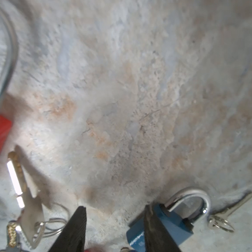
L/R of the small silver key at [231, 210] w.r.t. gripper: right
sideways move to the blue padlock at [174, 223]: right: 45 mm
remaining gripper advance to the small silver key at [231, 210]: 17 mm
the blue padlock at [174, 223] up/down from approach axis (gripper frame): down: 11 mm
